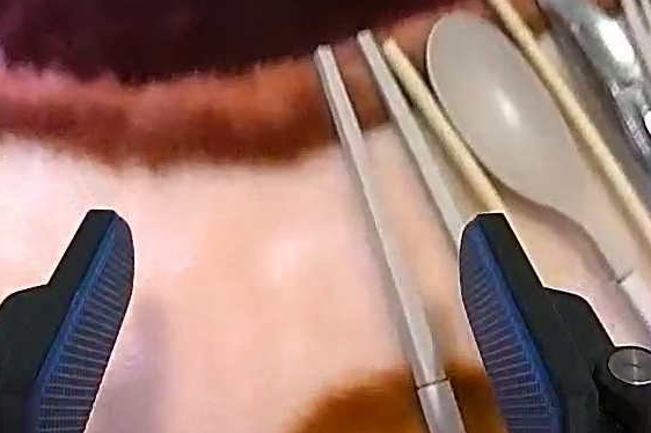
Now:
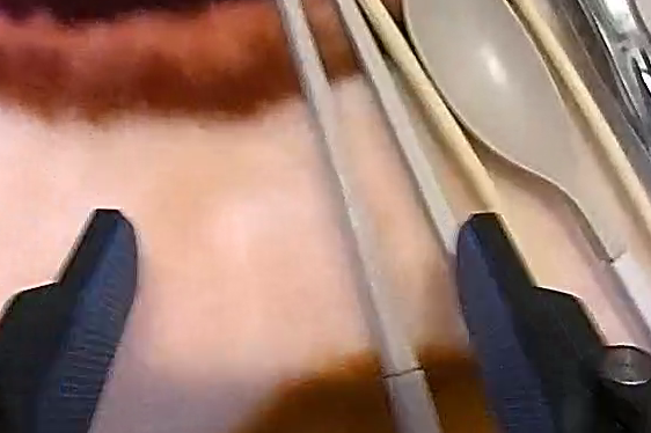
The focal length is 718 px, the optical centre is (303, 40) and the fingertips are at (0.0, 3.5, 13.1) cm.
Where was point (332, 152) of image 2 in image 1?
[366, 192]
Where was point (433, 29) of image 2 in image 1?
[454, 81]
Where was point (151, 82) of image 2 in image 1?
[203, 134]
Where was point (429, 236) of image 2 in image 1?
[452, 263]
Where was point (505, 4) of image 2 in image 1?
[519, 56]
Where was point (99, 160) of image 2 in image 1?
[158, 203]
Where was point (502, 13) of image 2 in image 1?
[516, 64]
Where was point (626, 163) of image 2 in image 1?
[632, 194]
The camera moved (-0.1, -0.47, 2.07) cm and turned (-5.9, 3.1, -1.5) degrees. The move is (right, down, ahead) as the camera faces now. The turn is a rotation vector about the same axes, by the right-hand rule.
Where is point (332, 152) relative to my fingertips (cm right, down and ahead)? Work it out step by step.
In image 1: (366, 192)
Lens distortion: small
Without the rotation = (366, 192) rotated by (5.9, -3.1, 1.5) degrees = (323, 117)
Parallax in y = 117 - 152 = -35 px
Pixels from centre = 117 - 40 = 77 px
Depth = (focal length · move down - pixels from centre · move ahead) / parallax = (718 · (-0.47) - 77 · 2.07) / (-35) = (-337.46 - 159.39) / (-35) = -496.85 / (-35) = 14.2 cm
Right of the camera = (x - centre x) · depth / focal length = (332 - 303) · 14.2 / 718 = 0.6 cm
Down from the camera = (y - centre y) · depth / focal length = (152 - 40) · 14.2 / 718 = 2.2 cm
Offset = (right, down, depth) - fingertips = (0.6, 2.2, 14.2) - (0.0, 3.5, 13.1) = (0.6, -1.3, 1.1) cm
If I closed now, would that point be between the fingertips? maybe
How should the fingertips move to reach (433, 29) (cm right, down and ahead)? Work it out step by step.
In image 1: (454, 81)
Lens distortion: small
Without the rotation = (454, 81) rotated by (5.9, -3.1, 1.5) degrees = (414, 10)
Parallax in x = 414 - 433 = -19 px
Pixels from centre = 414 - 303 = 111 px
Depth = (focal length · move right - pixels from centre · move ahead) / parallax = (718 · (-0.1) - 111 · 2.07) / (-19) = (-71.8 - 229.77) / (-19) = -301.57 / (-19) = 15.9 cm
Right of the camera = (x - centre x) · depth / focal length = (433 - 303) · 15.9 / 718 = 2.9 cm
Down from the camera = (y - centre y) · depth / focal length = (29 - 40) · 15.9 / 718 = -0.2 cm
Offset = (right, down, depth) - fingertips = (2.9, -0.2, 15.9) - (0.0, 3.5, 13.1) = (2.9, -3.7, 2.8) cm
If I closed now, would that point be between the fingertips? no
